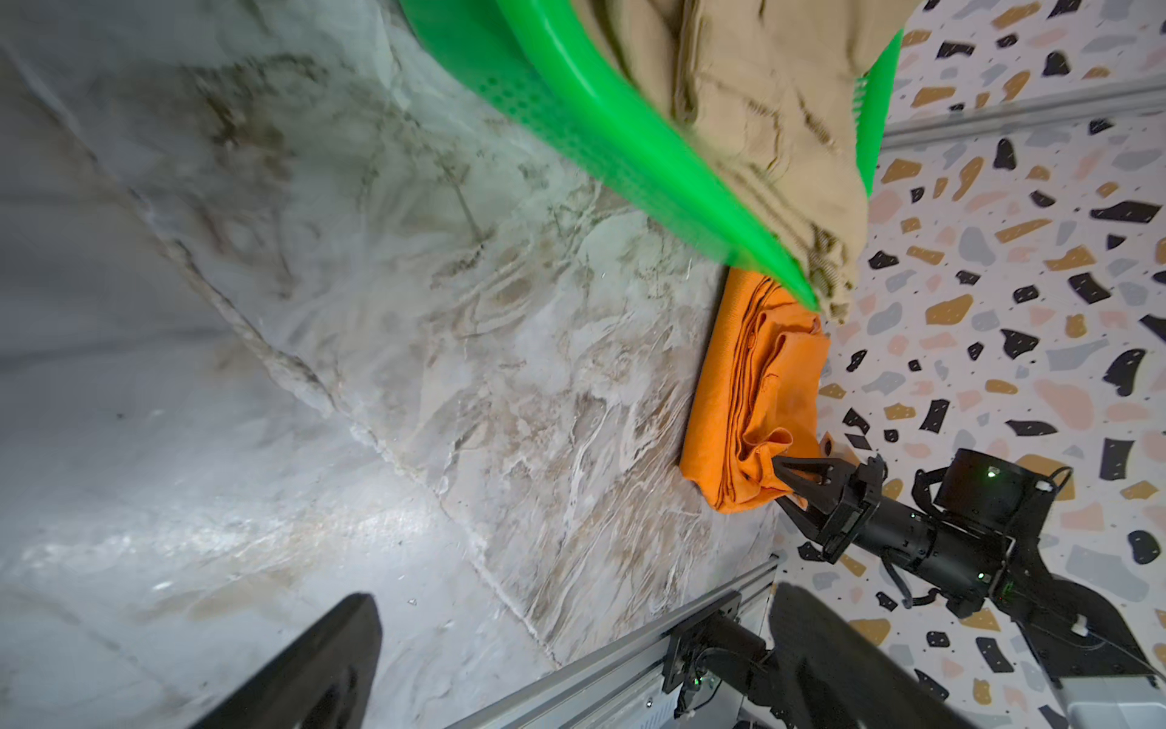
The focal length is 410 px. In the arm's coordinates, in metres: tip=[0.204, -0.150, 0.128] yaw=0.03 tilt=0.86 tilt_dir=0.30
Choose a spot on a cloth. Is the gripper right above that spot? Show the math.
Cloth: pixel (755, 406)
Where the gripper would land: (370, 448)
Error right in the picture ≈ 0.348 m
Error up in the picture ≈ -0.067 m, after correcting for the viewing angle (in raw pixels, the point is above the landing spot)
Picture right, in the arm's axes = (cos(yaw), sin(yaw)) = (cos(0.03), sin(0.03)) = (1.000, 0.030)
Picture up, in the arm's axes = (-sin(yaw), cos(yaw)) = (-0.030, 1.000)
Move = error right * picture right + error up * picture up = 0.348 * (1.000, 0.030) + (-0.067) * (-0.030, 1.000) = (0.350, -0.057) m
Goal = tip + move = (0.204, -0.150) + (0.350, -0.057) = (0.554, -0.207) m
Distance to move = sqrt(0.350^2 + (-0.057)^2) = 0.355 m
Lined up (within 0.02 m)? 0.355 >= 0.02, so no
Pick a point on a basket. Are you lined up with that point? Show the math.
Basket: pixel (605, 135)
Where the gripper would land: (370, 448)
Error right in the picture ≈ 0.036 m
Error up in the picture ≈ 0.102 m
Picture right, in the arm's axes = (cos(yaw), sin(yaw)) = (cos(0.03), sin(0.03)) = (1.000, 0.030)
Picture up, in the arm's axes = (-sin(yaw), cos(yaw)) = (-0.030, 1.000)
Move = error right * picture right + error up * picture up = 0.036 * (1.000, 0.030) + 0.102 * (-0.030, 1.000) = (0.033, 0.103) m
Goal = tip + move = (0.204, -0.150) + (0.033, 0.103) = (0.237, -0.047) m
Distance to move = sqrt(0.033^2 + 0.103^2) = 0.108 m
Lined up (within 0.02 m)? 0.108 >= 0.02, so no
